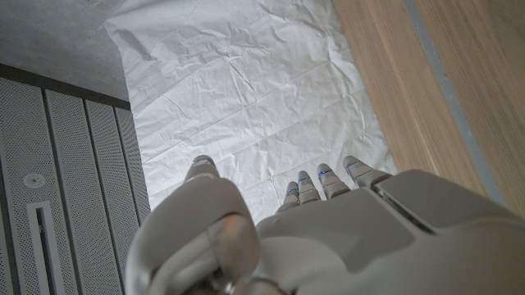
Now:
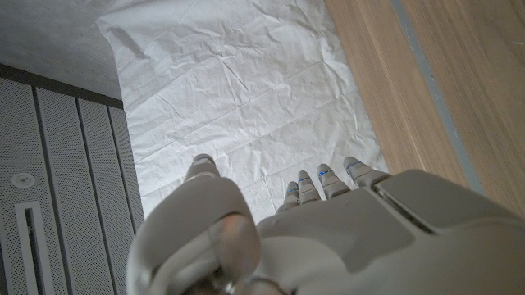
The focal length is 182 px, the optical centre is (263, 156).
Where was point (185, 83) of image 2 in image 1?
[192, 83]
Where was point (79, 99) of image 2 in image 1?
[87, 101]
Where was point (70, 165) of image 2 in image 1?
[79, 165]
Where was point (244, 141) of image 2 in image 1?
[251, 141]
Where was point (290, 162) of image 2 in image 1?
[297, 162]
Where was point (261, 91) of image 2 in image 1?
[267, 91]
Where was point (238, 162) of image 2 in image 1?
[244, 162]
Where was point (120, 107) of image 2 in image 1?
[127, 108]
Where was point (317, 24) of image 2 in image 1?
[323, 24]
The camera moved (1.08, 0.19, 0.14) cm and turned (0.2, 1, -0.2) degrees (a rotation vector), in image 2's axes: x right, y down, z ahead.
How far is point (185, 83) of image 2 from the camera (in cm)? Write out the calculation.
In image 1: (192, 83)
Lens distortion: small, but non-square pixels can throw off triangulation
Depth by eye ≈ 66.9 cm
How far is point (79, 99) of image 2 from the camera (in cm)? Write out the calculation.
In image 1: (87, 101)
Lens distortion: small
Without the rotation = (87, 101) rotated by (-0.2, -1, 0.2) degrees = (81, 100)
Shift in x = 81 - 79 = 2 px, too small to triangulate
Depth by eye ≈ 129.3 cm
